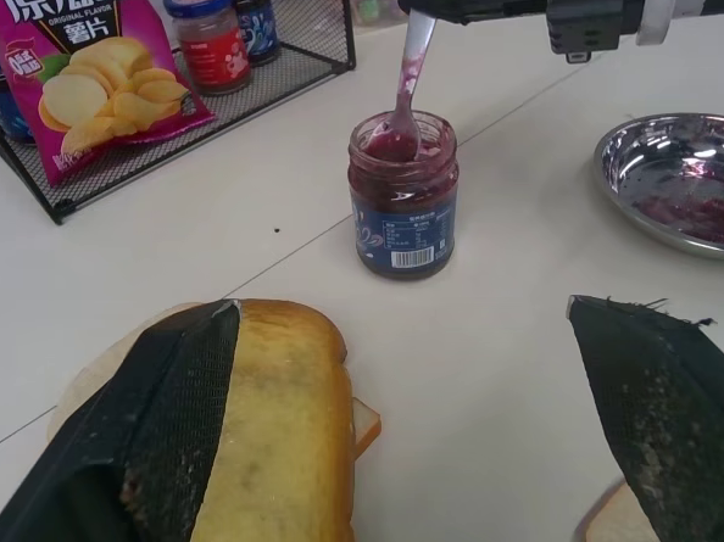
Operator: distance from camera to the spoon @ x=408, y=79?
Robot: roughly 229 millimetres
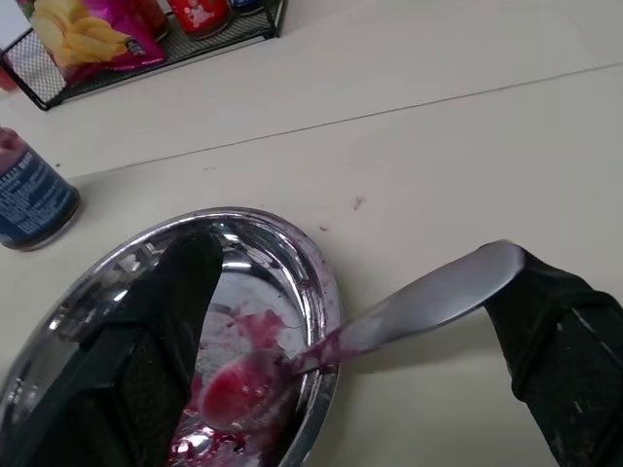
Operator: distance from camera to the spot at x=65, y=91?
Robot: roughly 457 millimetres
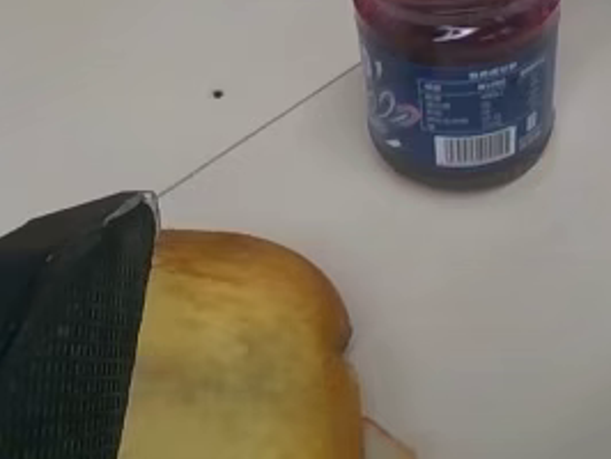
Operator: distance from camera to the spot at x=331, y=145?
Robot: roughly 296 millimetres
